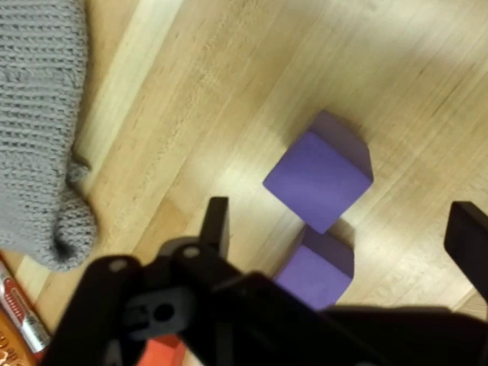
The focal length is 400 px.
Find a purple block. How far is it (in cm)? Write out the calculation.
Position in the image: (317, 180)
Edge pixels: (292, 145), (355, 200)
Span in pixels = sqrt((355 - 292)^2 + (200 - 145)^2) = 84 px
True span: about 3.8 cm
Depth = focal length * true span / span in pixels = 400 * 3.8 / 84 = 18.1 cm
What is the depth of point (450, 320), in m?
0.092
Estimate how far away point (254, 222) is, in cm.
28.3
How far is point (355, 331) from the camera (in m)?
0.085
